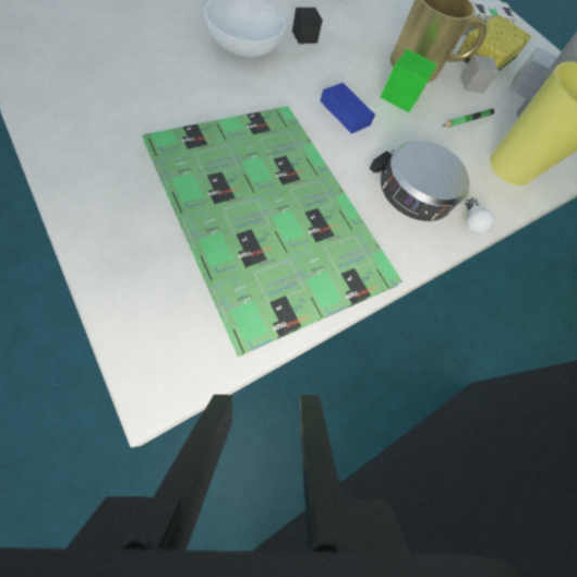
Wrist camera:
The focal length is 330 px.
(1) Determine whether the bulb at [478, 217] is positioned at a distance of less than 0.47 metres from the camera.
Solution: yes
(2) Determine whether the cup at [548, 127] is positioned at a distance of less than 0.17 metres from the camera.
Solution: no
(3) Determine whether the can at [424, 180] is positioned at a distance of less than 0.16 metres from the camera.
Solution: no
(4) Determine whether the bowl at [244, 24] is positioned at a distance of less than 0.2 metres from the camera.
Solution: no
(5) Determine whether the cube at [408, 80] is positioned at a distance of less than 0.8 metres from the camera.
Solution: yes
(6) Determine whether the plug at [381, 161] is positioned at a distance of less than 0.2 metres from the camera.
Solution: no
